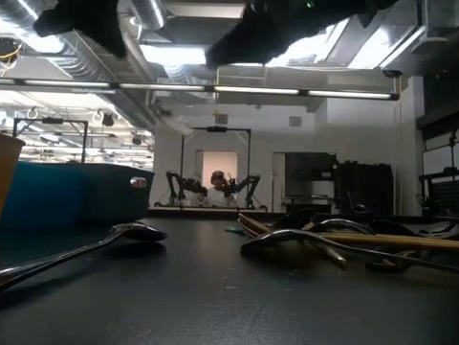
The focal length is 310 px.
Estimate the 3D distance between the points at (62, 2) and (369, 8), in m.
0.375
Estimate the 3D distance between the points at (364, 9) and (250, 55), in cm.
15.4
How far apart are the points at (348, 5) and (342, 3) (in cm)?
0.9
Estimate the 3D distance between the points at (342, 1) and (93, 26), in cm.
31.2
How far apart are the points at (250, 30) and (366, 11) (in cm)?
14.7
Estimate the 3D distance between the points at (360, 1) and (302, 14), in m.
0.074
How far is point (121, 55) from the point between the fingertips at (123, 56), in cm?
0.7
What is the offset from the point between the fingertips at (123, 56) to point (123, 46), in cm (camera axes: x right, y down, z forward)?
0.2, -1.1, -0.5
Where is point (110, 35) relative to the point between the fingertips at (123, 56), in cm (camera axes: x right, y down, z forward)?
-0.8, -1.7, -2.4
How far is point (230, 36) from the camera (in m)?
0.370
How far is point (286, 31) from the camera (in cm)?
31.0
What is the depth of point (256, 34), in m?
0.364
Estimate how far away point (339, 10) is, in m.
0.376
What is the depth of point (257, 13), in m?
0.348
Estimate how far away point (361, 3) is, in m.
0.380
